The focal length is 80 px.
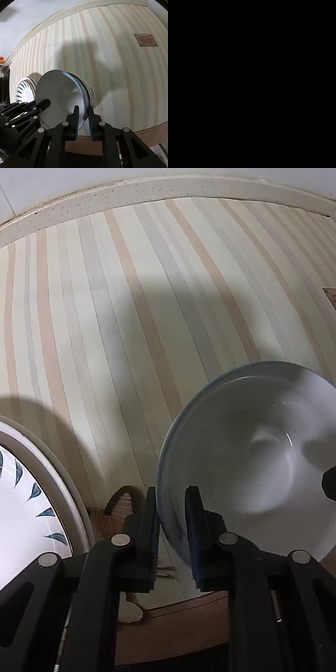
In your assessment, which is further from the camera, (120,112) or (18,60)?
(18,60)

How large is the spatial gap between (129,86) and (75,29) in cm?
25.3

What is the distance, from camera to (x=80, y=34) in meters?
0.225

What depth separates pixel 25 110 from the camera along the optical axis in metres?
0.121

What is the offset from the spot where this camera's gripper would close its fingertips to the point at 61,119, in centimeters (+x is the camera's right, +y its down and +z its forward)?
(-4.8, 3.5, 2.9)

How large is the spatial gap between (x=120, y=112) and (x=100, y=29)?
9.72 inches

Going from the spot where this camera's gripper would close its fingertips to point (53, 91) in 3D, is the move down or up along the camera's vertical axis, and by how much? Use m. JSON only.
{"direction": "up", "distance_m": 0.026}

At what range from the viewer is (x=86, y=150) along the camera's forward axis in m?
0.190

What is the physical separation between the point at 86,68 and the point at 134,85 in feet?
0.434

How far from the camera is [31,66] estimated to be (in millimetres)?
299

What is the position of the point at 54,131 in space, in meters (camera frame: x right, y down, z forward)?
(-0.027, 0.044, 0.060)

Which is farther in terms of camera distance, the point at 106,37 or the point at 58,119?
the point at 106,37

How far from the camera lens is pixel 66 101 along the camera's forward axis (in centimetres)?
17.3

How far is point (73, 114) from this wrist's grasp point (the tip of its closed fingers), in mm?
35

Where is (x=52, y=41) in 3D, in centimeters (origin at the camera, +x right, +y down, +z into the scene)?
(-12.2, -16.7, 26.4)

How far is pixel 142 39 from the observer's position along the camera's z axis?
159 millimetres

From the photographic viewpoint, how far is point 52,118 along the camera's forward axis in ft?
0.493

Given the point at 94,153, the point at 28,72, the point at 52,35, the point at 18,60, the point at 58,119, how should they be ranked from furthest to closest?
the point at 18,60 > the point at 28,72 > the point at 52,35 > the point at 94,153 > the point at 58,119

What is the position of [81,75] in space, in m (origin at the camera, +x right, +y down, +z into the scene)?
(-0.006, -0.022, 0.213)

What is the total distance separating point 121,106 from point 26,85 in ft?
1.104

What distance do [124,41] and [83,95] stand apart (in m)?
0.190

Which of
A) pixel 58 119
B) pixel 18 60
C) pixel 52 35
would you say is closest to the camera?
pixel 58 119

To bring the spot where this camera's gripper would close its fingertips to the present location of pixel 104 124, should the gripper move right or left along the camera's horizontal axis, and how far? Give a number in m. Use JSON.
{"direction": "right", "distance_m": 0.022}

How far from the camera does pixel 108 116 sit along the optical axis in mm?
181

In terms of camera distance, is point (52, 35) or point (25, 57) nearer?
point (52, 35)

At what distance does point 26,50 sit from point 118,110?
19.95 inches

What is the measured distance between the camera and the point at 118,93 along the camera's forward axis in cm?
17.8
